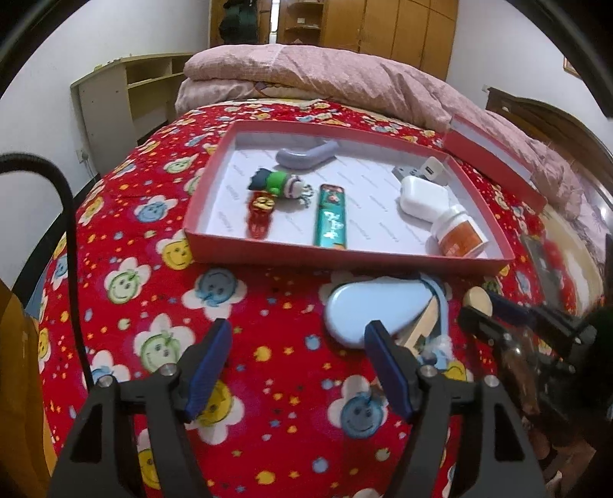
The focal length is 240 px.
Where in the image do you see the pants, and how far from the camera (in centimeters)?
not in view
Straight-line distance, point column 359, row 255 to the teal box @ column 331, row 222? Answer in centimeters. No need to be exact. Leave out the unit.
4
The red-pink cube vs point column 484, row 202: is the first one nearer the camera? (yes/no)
not in the image
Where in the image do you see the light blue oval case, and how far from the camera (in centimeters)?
column 373, row 310, 13 cm
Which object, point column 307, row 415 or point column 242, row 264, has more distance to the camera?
point column 242, row 264
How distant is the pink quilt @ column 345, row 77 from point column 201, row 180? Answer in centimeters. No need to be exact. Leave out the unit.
69
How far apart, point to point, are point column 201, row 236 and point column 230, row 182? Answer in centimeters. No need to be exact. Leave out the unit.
10
